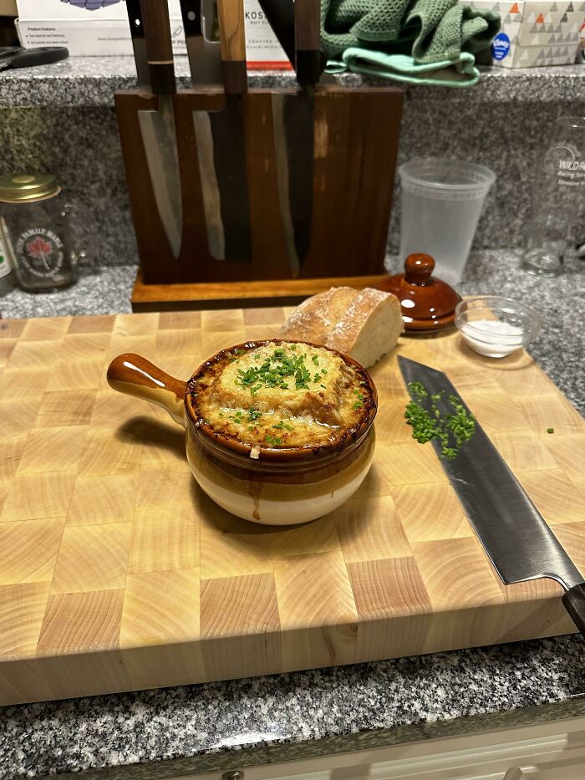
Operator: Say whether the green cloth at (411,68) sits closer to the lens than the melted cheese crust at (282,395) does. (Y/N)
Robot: N
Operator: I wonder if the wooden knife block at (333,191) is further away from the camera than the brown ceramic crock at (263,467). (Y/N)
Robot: Y
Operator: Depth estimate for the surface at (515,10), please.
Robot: 81.6cm
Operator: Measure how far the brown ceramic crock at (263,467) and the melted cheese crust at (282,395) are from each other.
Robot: 5.7cm
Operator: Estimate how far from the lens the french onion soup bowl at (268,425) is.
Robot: 54.9cm
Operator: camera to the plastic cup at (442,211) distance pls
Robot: 87.8cm
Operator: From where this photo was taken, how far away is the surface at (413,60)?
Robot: 81.2cm
